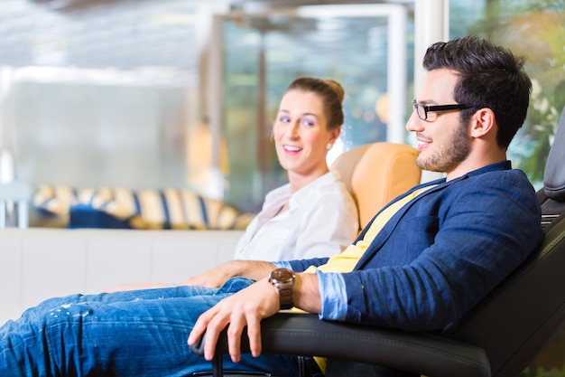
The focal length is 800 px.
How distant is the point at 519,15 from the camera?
3982mm

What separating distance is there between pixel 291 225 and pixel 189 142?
573cm

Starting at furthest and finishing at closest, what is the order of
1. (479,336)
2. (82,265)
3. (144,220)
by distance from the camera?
(144,220), (82,265), (479,336)

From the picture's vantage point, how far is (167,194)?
7887 millimetres

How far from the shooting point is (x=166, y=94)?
813 cm

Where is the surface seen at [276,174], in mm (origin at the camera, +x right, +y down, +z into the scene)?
(-54, -132, 7316)

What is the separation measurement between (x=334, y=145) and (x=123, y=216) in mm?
5447

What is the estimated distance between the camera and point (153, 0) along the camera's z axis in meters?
8.18

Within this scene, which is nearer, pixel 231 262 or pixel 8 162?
pixel 231 262

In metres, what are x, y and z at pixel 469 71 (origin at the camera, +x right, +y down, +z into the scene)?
(0.36, -0.22, 1.52)

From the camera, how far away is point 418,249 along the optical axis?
1415 millimetres

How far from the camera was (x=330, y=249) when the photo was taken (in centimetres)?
205

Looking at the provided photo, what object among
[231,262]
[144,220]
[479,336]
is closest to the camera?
[479,336]

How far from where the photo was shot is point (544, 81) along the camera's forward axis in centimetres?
352

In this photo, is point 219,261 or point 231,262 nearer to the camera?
point 231,262

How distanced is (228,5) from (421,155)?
6704 mm

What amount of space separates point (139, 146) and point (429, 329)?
7112 mm

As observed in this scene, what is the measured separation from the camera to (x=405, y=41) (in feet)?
20.6

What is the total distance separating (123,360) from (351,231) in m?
0.88

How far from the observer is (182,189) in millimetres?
7770

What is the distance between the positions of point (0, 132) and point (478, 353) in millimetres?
7584

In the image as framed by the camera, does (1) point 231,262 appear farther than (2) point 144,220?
No

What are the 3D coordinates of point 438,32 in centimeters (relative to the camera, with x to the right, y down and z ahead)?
(55, -55, 281)
